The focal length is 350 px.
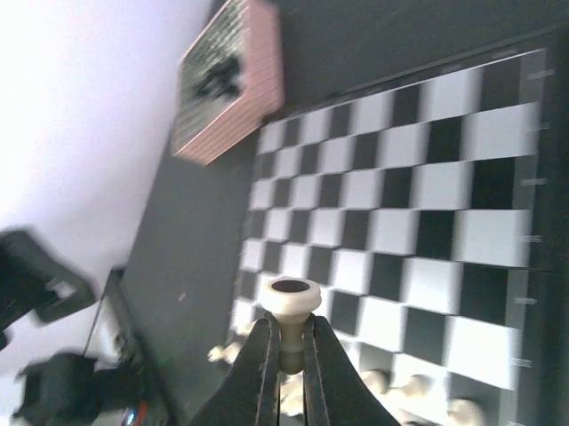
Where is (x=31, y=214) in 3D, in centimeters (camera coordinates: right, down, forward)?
(-45.5, 0.1, 62.8)

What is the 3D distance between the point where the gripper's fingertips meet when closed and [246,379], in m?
0.037

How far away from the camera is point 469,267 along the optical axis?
205 millimetres

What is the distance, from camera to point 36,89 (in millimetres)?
575

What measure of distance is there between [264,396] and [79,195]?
71.7cm

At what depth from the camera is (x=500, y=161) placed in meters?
0.204

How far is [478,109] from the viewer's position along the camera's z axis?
21.9 cm

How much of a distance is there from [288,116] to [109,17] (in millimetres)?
455

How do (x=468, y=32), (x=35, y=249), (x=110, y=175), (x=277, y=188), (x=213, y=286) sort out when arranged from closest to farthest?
(x=35, y=249), (x=468, y=32), (x=277, y=188), (x=213, y=286), (x=110, y=175)

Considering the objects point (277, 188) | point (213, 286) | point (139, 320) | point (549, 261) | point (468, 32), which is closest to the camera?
point (549, 261)

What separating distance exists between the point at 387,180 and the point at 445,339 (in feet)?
0.376

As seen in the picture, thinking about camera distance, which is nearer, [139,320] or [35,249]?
[35,249]

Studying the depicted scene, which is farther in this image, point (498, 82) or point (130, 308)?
point (130, 308)

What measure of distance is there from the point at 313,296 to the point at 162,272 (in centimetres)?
51.9

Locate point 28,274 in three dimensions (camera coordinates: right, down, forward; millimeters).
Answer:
(-161, 39, 220)

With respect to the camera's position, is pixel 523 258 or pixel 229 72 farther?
pixel 229 72

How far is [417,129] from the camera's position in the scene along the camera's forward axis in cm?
24.9

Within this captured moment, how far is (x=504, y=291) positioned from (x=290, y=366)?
154mm

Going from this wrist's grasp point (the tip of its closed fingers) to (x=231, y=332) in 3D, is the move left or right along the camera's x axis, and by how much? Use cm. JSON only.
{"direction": "left", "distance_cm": 5.5}

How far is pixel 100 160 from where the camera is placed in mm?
666

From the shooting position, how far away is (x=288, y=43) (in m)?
0.419

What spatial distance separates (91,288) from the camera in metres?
0.201

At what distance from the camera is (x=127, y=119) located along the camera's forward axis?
669 mm

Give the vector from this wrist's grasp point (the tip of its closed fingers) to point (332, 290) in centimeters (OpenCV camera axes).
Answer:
(3.9, 2.8, 18.1)

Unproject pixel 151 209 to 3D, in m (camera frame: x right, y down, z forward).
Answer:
(-0.242, -0.009, 0.651)

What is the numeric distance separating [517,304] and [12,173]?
2.389 ft

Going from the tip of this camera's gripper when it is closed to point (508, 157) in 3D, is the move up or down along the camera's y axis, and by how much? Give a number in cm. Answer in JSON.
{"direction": "up", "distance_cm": 6.6}
